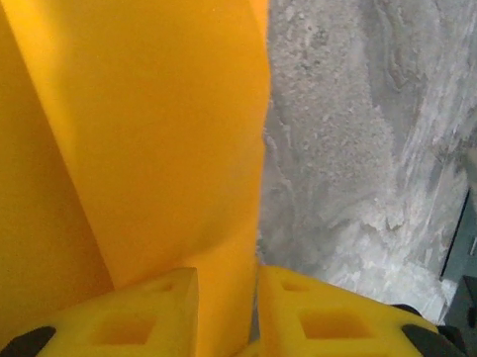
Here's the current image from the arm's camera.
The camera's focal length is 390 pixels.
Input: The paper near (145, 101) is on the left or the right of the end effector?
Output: left
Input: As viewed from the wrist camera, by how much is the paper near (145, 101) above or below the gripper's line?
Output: 0.046 metres up
